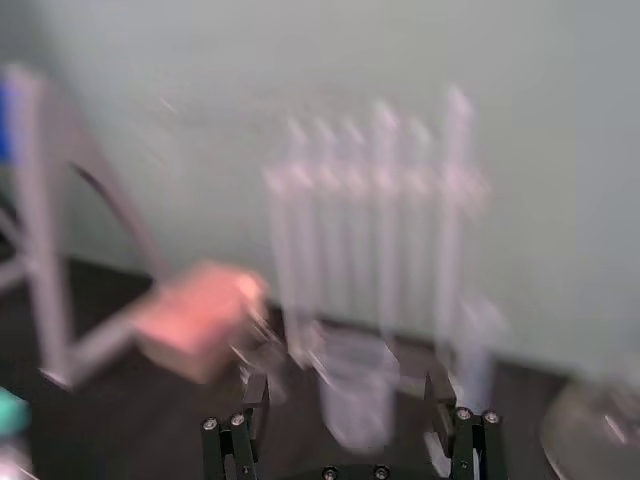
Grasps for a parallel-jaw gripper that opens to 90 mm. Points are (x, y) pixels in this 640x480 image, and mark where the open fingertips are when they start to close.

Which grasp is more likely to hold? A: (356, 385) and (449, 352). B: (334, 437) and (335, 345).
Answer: B

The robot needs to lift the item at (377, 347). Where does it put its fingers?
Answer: [[303, 400], [403, 365]]

